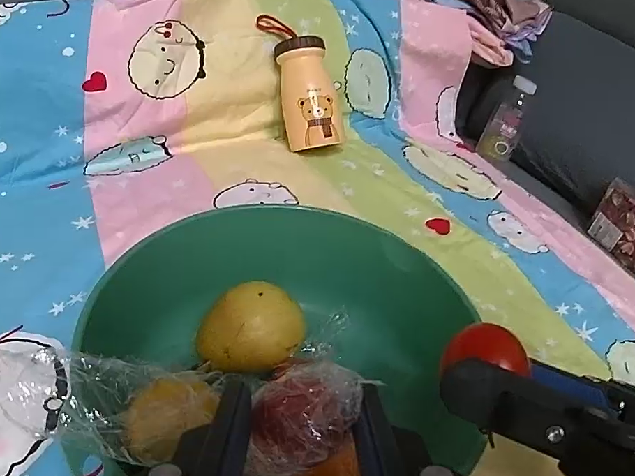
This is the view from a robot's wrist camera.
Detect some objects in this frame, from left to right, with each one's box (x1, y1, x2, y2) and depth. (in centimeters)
1. yellow pear: [195, 281, 306, 373]; 23.0 cm
2. orange bottle: [256, 15, 345, 152]; 46.1 cm
3. clear plastic bag: [294, 308, 350, 362]; 27.0 cm
4. clear plastic bottle: [476, 76, 537, 161]; 65.0 cm

